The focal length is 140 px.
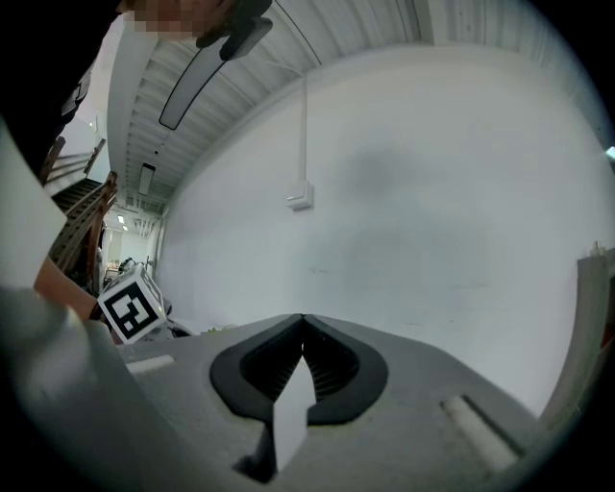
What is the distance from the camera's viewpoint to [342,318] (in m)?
0.374

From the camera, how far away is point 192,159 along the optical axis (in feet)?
5.530

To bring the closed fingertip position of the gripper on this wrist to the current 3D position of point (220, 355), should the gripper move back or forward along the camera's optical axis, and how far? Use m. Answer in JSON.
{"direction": "back", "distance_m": 0.056}

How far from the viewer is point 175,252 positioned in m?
1.366

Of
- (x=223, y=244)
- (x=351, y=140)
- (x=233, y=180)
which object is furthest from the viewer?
(x=233, y=180)

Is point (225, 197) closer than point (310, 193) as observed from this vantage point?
No

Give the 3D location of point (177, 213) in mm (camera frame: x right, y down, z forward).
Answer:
(-1806, -400, 1633)

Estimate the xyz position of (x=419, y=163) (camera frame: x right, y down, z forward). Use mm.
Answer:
(330, -228, 328)

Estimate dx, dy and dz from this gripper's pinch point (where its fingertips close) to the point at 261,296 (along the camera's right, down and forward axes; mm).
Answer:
(-166, 161, 434)

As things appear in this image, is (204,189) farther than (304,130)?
Yes

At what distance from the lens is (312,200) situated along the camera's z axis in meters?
0.490

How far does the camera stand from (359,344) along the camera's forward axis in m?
0.062

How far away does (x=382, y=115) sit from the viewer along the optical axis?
40.2cm

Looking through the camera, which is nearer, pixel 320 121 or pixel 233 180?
pixel 320 121

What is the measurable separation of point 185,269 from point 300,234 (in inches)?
47.95

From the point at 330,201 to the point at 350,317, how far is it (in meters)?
0.356

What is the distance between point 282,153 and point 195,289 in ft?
3.540

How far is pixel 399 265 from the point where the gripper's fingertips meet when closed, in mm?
327

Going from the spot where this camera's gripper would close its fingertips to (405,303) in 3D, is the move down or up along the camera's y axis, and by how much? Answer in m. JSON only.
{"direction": "down", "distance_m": 0.097}

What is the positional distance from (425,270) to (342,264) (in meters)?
0.216

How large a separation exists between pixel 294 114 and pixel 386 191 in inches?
27.72

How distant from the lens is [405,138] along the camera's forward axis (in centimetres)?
35.5

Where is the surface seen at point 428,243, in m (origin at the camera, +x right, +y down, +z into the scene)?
(0.302, 0.003, 0.297)

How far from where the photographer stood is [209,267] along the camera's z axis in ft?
2.664

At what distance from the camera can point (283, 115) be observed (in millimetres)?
710

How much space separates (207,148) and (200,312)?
1965 millimetres

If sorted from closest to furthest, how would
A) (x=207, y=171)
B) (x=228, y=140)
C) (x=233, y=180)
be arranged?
1. (x=233, y=180)
2. (x=228, y=140)
3. (x=207, y=171)
